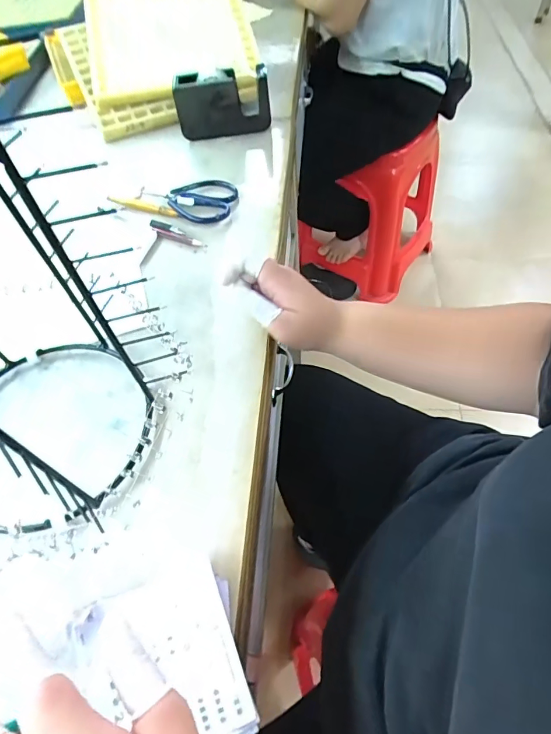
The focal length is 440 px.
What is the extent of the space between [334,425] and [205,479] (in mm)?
251

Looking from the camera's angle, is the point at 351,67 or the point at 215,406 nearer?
the point at 215,406

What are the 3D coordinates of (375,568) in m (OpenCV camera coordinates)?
(0.084, 0.170, 0.373)

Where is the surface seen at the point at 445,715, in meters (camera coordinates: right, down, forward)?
(0.092, 0.189, 0.240)

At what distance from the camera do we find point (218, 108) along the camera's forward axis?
60.5cm

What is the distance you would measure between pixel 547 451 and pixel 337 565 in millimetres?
417

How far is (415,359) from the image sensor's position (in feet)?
1.331

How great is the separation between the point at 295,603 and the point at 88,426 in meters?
0.734

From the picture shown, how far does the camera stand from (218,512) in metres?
0.336

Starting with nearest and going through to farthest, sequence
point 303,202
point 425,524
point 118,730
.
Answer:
1. point 118,730
2. point 425,524
3. point 303,202

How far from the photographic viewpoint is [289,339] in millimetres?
396

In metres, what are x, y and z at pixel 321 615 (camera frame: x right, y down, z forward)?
(0.068, 0.364, 0.647)

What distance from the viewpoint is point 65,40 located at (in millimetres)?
719

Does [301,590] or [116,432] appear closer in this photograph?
[116,432]

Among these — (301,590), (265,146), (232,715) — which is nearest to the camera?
(232,715)

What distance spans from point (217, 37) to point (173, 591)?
823 mm

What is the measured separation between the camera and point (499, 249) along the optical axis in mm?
1567

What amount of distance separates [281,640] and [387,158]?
1140 mm

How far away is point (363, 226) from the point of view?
132.5 centimetres

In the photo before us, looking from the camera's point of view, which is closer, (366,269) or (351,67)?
(351,67)

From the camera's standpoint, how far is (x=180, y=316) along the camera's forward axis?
1.540 feet

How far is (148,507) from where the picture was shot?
0.348 meters

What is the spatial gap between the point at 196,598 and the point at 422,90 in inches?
44.03
